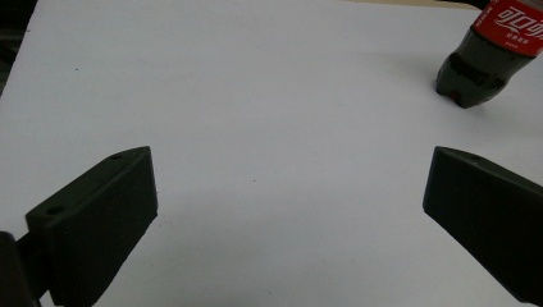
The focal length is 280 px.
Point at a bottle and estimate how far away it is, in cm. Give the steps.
Pixel: (502, 41)
Edges: (469, 30), (519, 68)
Size in pixels = √((519 − 469)² + (68 − 30)²) = 63 px
True size ≈ 5.6 cm
Depth = focal length × true size ÷ size in pixels = 280 × 5.6 ÷ 63 = 24.9 cm
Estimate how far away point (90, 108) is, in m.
0.190
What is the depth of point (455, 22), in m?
0.465
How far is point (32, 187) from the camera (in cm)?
14.9
